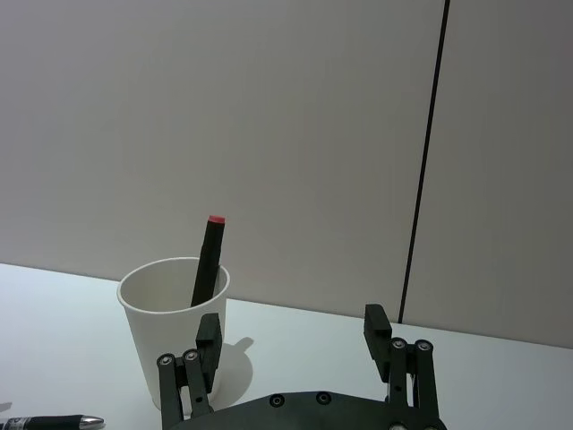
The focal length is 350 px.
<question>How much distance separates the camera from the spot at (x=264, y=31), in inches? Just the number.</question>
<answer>14</answer>
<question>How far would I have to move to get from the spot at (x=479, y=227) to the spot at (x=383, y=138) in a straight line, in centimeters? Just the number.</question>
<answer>14</answer>
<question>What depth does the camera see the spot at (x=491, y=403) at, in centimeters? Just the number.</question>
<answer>32</answer>
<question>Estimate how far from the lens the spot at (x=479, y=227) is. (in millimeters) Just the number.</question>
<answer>370</answer>
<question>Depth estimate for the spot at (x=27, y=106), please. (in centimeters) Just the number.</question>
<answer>44</answer>
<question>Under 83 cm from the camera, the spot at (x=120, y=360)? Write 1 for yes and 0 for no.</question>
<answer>1</answer>
